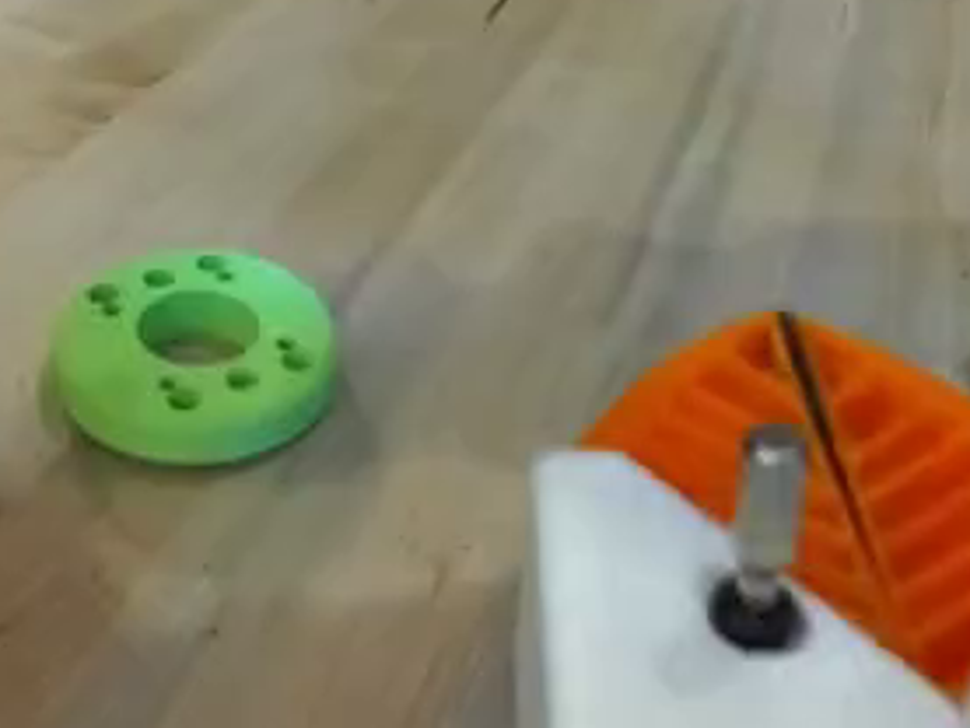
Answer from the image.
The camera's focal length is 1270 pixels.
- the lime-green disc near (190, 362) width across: 0.084 m.
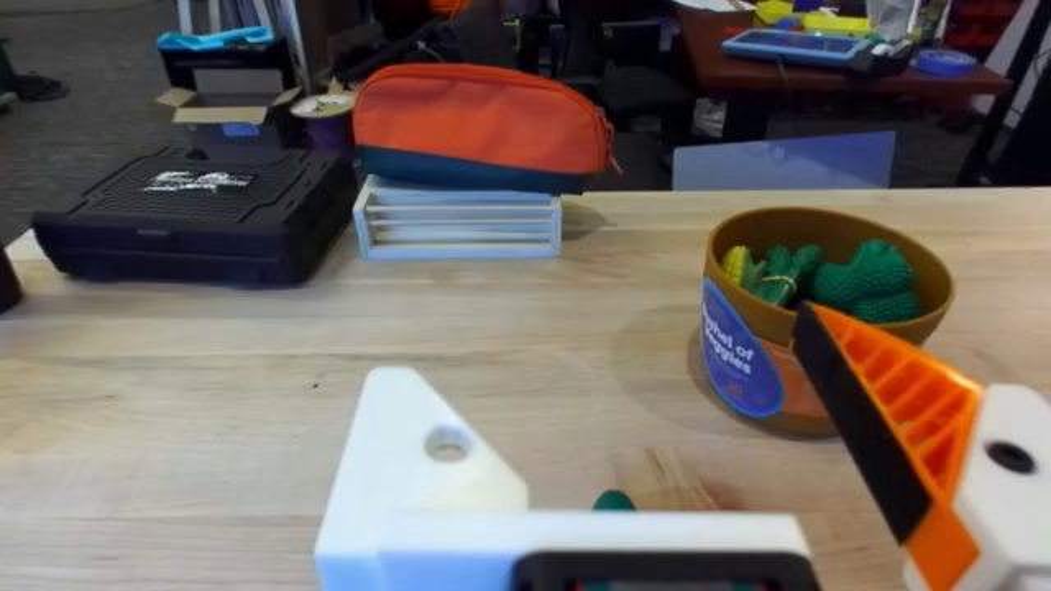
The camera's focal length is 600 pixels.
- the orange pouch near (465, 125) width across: 0.103 m.
